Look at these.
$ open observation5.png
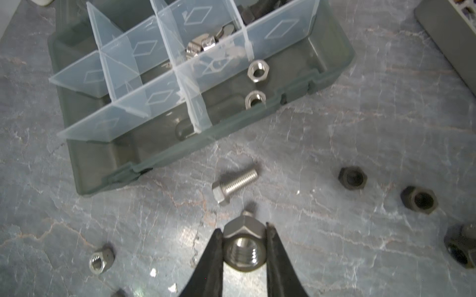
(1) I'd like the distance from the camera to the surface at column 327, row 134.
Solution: ~0.181 meters.
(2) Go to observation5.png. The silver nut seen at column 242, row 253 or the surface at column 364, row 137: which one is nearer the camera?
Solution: The silver nut seen at column 242, row 253.
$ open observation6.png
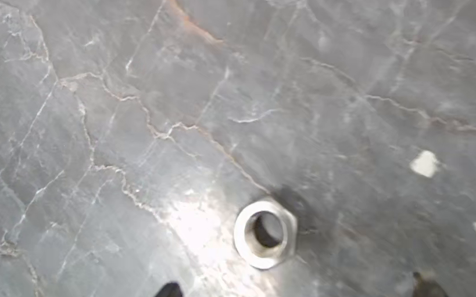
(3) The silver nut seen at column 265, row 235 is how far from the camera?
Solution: ~0.152 meters.
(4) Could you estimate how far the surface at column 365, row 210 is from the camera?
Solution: ~0.142 meters.
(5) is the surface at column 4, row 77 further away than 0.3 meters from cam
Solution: No.
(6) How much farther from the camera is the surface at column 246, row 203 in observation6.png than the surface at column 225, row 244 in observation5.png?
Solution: 0.069 meters.
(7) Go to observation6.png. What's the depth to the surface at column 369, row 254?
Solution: ~0.142 meters.
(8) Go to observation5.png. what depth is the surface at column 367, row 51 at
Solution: ~0.183 meters.
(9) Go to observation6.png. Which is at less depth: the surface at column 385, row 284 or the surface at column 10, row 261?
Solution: The surface at column 385, row 284.
